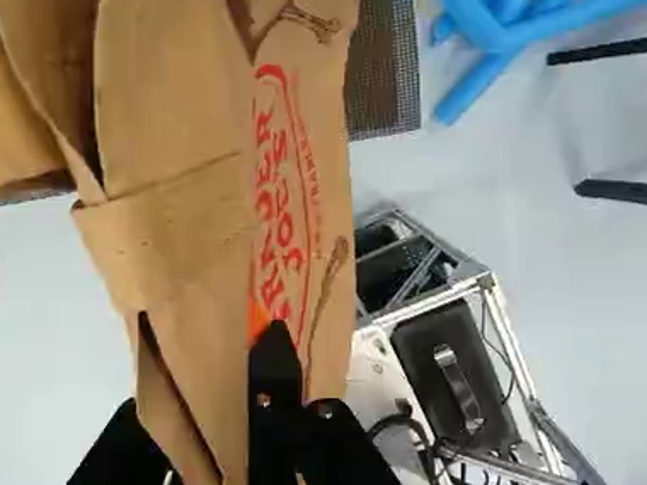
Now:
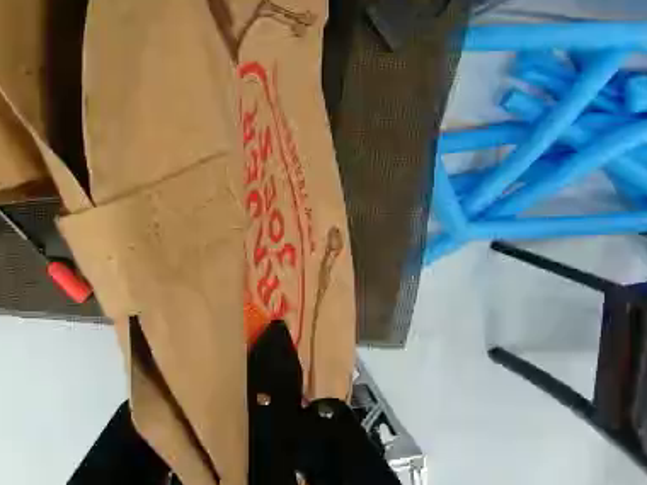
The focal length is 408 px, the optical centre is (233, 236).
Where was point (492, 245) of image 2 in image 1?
[550, 59]
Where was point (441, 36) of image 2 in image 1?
out of view
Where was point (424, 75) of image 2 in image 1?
out of view
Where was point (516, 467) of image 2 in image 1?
[640, 314]
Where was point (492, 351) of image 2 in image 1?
[580, 186]
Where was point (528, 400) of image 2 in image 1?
[638, 233]
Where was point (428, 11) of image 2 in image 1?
out of view
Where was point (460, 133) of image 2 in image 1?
out of view
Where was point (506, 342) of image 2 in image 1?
[596, 171]
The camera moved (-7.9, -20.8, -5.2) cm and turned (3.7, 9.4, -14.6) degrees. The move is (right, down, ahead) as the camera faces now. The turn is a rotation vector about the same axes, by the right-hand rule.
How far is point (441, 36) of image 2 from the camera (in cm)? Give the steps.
Same point in image 1: out of view, so can't triangulate
Depth ≈ 48.1 cm
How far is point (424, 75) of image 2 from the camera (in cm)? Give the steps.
Same point in image 1: out of view, so can't triangulate
Depth ≈ 49.2 cm
